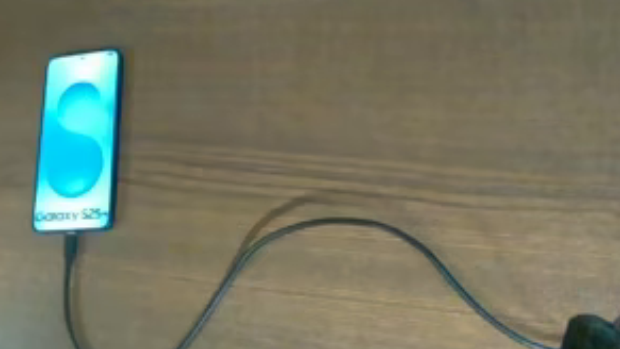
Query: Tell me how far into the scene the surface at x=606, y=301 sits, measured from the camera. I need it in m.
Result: 0.48 meters.
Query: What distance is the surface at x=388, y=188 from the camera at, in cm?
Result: 52 centimeters.
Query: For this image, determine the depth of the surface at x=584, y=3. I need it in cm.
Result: 52 centimeters.
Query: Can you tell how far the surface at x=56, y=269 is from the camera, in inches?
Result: 22 inches.
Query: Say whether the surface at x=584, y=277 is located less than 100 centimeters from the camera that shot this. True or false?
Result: True.
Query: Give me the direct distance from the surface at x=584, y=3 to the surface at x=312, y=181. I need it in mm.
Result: 240 millimeters.
